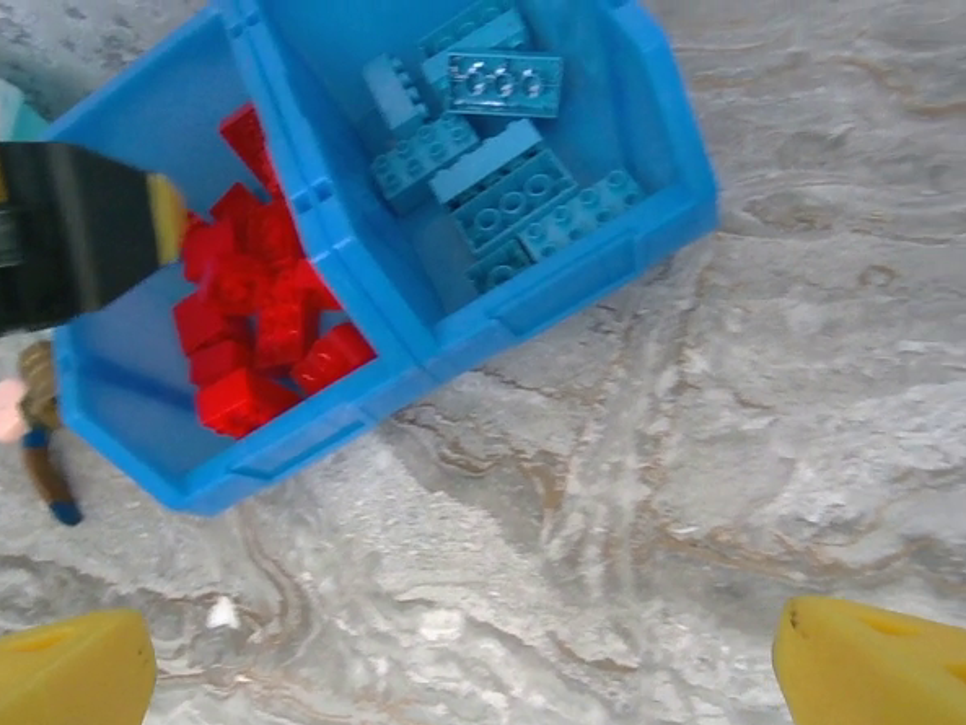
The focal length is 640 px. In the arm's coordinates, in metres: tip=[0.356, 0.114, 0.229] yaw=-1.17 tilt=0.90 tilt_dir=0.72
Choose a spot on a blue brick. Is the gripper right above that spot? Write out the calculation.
Blue brick: pixel (489, 82)
Spot straight below the gripper: (642, 645)
Gap right in the image ≈ -0.043 m
Gap up in the image ≈ 0.302 m
Image right, in the arm's axes = (cos(yaw), sin(yaw)) = (cos(-1.17), sin(-1.17)) = (0.390, -0.921)
Image up, in the arm's axes = (-sin(yaw), cos(yaw)) = (0.921, 0.390)
Move = gap right × image right + gap up × image up = -0.043 × (0.390, -0.921) + 0.302 × (0.921, 0.390) = (0.261, 0.157) m
Target = tip + move = (0.356, 0.114) + (0.261, 0.157) = (0.617, 0.271) m
Length of the move = √(0.261² + 0.157²) = 0.305 m
Lined up (within 0.02 m)? 0.305 ≥ 0.02, so no
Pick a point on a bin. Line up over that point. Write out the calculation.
Bin: pixel (289, 57)
Spot straight below the gripper: (642, 645)
Gap right in the image ≈ -0.136 m
Gap up in the image ≈ 0.295 m
Image right, in the arm's axes = (cos(yaw), sin(yaw)) = (cos(-1.17), sin(-1.17)) = (0.390, -0.921)
Image up, in the arm's axes = (-sin(yaw), cos(yaw)) = (0.921, 0.390)
Move = gap right × image right + gap up × image up = -0.136 × (0.390, -0.921) + 0.295 × (0.921, 0.390) = (0.219, 0.240) m
Target = tip + move = (0.356, 0.114) + (0.219, 0.240) = (0.575, 0.354) m
Length of the move = √(0.219² + 0.240²) = 0.325 m
Lined up to begin with (within 0.02 m)? 0.325 ≥ 0.02, so no
